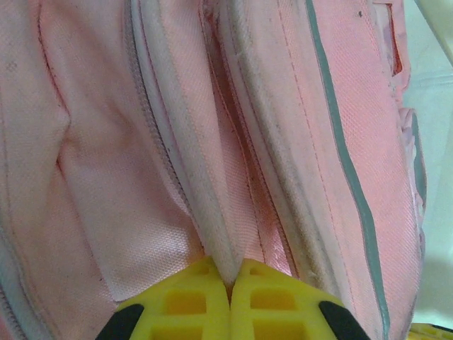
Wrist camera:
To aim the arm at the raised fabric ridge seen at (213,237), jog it 1 cm left and 2 cm up.
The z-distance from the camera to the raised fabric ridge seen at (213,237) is 8 cm.
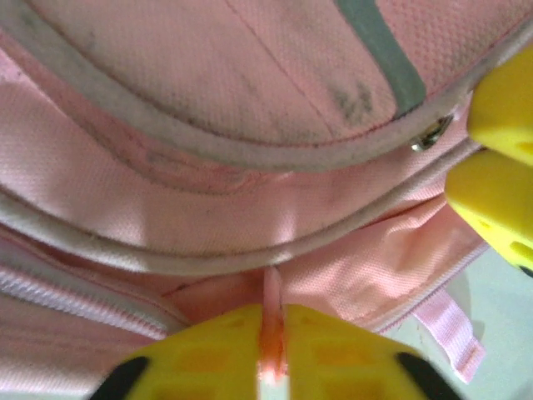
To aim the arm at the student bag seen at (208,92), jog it 1 cm left and 6 cm up.
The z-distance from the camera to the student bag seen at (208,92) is 6 cm.
